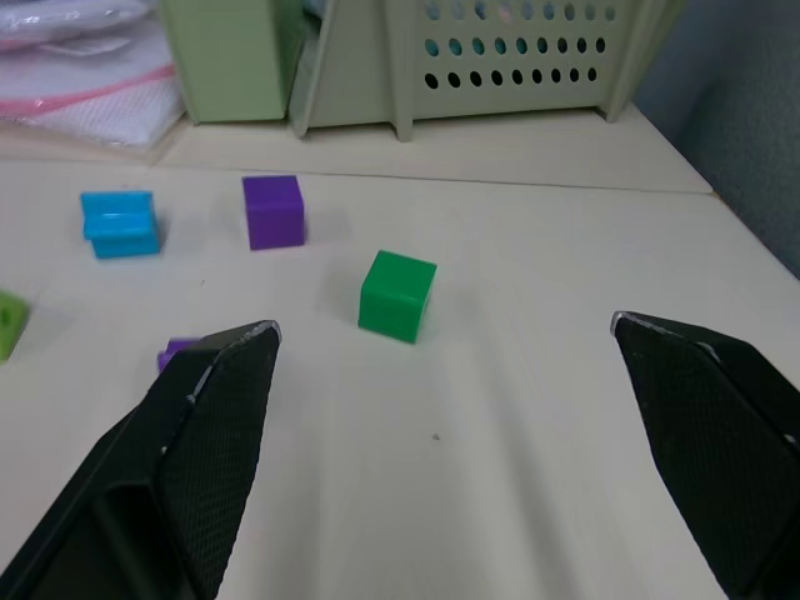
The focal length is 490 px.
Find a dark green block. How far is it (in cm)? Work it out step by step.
Pixel: (398, 296)
Endpoints: (382, 334), (405, 256)
Size in pixels = sqrt((405 - 382)^2 + (334 - 256)^2) = 81 px
Physical size: about 3.7 cm
Depth = focal length * physical size / size in pixels = 490 * 3.7 / 81 = 22.4 cm
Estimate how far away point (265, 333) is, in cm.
9.3
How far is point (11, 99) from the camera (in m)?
0.306
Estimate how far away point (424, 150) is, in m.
0.358
